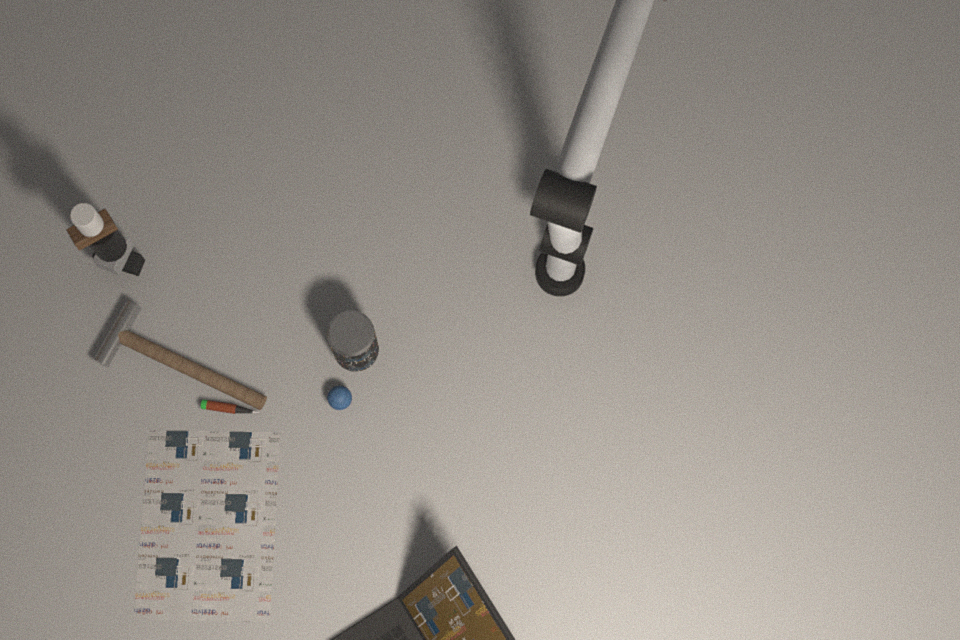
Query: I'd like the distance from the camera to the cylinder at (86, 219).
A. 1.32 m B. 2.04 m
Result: B. 2.04 m
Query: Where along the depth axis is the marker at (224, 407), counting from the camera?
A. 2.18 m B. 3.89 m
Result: A. 2.18 m
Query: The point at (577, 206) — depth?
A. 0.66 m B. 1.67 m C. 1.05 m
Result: B. 1.67 m
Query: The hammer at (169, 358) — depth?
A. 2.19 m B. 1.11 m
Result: A. 2.19 m
